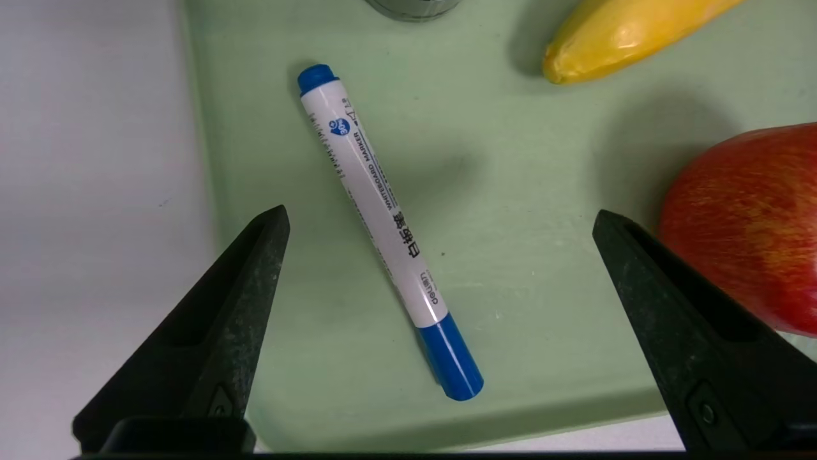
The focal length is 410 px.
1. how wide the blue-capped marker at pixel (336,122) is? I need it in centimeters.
roughly 1.5 centimetres
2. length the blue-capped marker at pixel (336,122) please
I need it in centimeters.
I make the blue-capped marker at pixel (336,122) about 14.6 centimetres.
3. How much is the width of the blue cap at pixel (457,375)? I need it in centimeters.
About 1.7 centimetres across.
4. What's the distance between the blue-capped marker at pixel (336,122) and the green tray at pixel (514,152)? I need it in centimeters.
7.7 centimetres or so.
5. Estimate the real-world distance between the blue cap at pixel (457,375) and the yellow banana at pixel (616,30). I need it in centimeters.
Approximately 14.3 centimetres.
